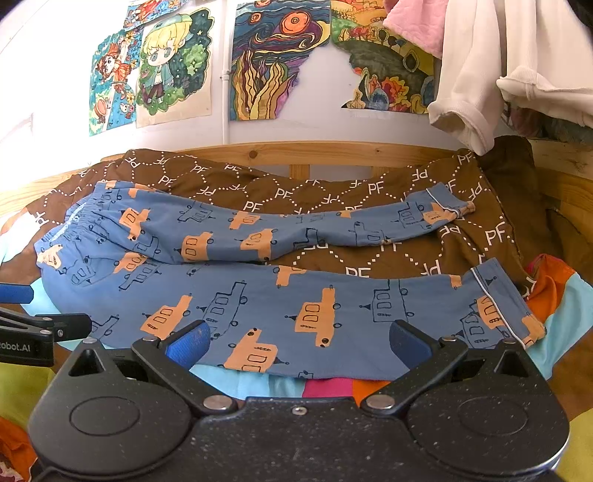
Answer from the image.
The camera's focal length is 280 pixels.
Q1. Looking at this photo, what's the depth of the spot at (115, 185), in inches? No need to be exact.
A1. 16 inches.

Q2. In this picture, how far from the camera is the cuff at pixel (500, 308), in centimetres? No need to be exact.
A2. 23 centimetres.

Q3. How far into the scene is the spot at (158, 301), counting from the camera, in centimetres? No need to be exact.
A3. 30 centimetres.

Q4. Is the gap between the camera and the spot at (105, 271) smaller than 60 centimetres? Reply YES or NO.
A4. YES.

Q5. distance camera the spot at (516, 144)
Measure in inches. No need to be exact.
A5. 15 inches.

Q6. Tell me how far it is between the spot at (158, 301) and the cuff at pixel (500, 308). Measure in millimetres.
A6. 390 millimetres.

